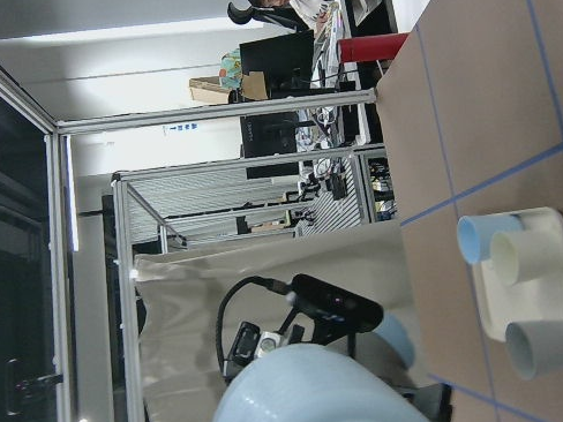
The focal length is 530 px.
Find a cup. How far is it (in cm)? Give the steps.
Location: (540, 346)
Opposite edges: (541, 321), (545, 373)
Size in the image = √((545 - 541)² + (373 - 321)²) = 52 px
Real size ≈ 6.7 cm
Distance = focal length × real size / size in the image = 530 × 6.7 / 52 = 68.3 cm
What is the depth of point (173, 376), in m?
1.91
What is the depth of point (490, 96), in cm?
90.2
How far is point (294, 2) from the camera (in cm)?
288.0
